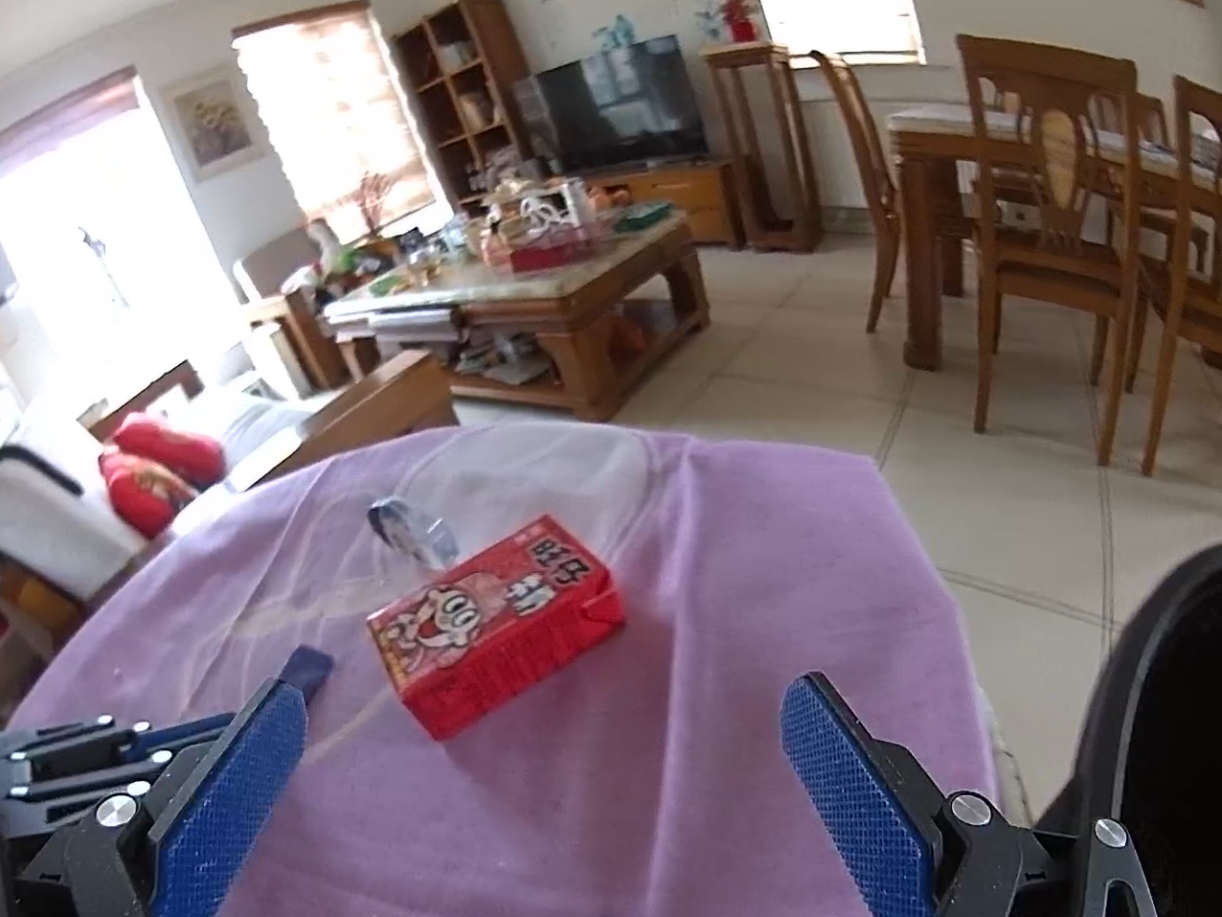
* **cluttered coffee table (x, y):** column 534, row 287
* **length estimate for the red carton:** 8.8 cm
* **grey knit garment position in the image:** not visible
